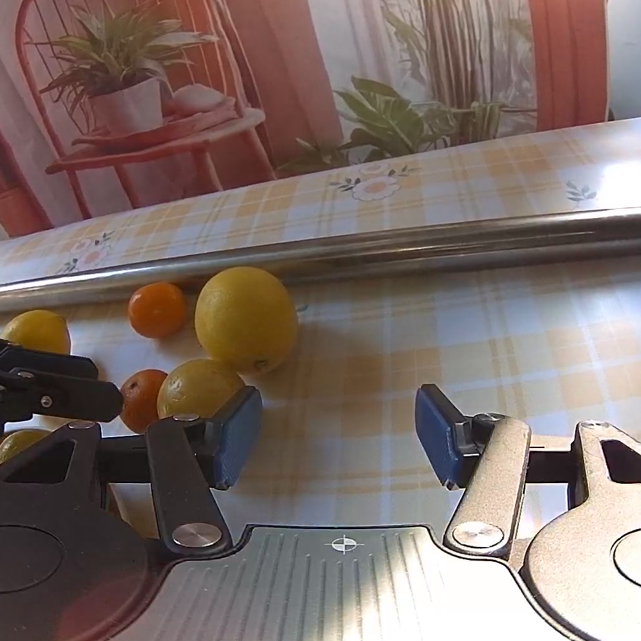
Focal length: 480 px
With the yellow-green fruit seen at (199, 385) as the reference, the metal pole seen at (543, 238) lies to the right in the picture.
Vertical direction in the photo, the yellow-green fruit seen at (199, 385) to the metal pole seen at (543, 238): up.
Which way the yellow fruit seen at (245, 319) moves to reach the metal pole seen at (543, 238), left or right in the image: right.
